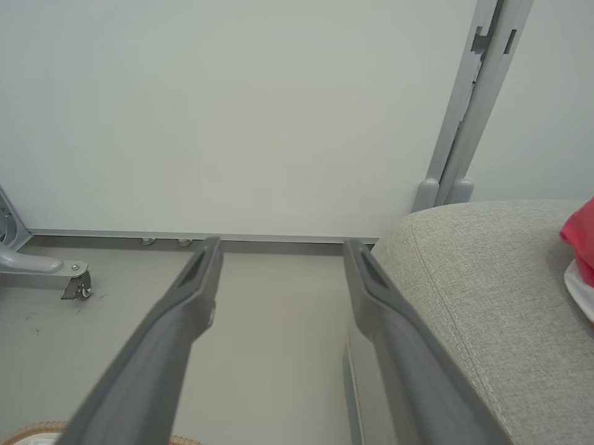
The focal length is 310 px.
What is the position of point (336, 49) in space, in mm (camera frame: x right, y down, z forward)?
(62, -276, 485)

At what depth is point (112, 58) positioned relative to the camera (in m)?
0.480

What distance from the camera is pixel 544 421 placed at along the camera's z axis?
7.28 inches

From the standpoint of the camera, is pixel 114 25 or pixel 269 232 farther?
pixel 269 232

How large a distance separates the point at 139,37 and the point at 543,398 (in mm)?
636

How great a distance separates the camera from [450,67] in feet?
1.661

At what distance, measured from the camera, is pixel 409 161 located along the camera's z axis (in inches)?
23.74

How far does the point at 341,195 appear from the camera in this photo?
649 mm

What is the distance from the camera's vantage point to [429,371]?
6.4 centimetres

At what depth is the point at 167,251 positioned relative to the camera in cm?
77.2

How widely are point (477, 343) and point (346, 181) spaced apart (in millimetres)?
432

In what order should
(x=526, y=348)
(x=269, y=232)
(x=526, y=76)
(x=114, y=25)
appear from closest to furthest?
1. (x=526, y=348)
2. (x=114, y=25)
3. (x=526, y=76)
4. (x=269, y=232)

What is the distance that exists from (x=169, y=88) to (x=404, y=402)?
580 millimetres

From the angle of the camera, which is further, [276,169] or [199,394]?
[276,169]

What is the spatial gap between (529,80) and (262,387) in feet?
2.229

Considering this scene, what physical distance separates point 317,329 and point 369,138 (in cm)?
38.2

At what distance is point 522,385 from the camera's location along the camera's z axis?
0.665ft

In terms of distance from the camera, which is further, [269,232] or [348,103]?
[269,232]

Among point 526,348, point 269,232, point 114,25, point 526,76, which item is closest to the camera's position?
point 526,348

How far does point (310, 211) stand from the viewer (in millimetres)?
672

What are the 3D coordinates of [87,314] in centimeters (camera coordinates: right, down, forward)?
(-44.8, 19.9, 61.0)

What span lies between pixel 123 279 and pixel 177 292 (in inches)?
28.62

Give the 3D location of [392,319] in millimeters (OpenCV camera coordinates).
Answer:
(23, 24, 77)
